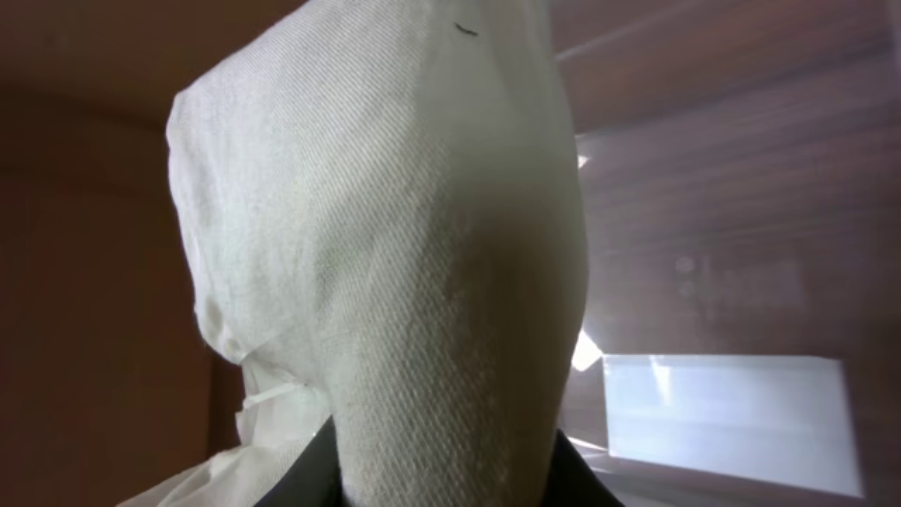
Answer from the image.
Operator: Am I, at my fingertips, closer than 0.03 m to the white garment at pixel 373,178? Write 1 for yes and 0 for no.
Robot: 0
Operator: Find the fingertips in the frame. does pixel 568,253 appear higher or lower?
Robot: higher
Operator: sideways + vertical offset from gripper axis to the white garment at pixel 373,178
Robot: 0.013 m left; 0.049 m up
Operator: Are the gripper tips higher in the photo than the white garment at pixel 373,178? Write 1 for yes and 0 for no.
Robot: 0
